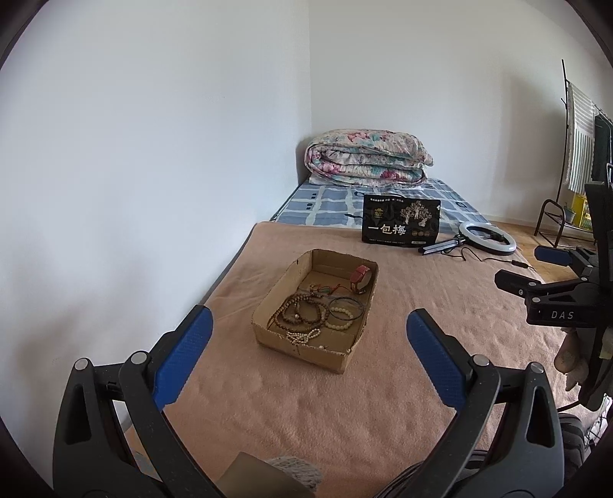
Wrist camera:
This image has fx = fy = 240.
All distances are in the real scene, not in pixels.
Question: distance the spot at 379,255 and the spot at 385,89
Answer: Looks like 143.9 centimeters.

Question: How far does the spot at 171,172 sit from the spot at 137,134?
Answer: Around 11.0 centimeters, point to point.

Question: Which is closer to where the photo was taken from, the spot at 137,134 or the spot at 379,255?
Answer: It's the spot at 137,134.

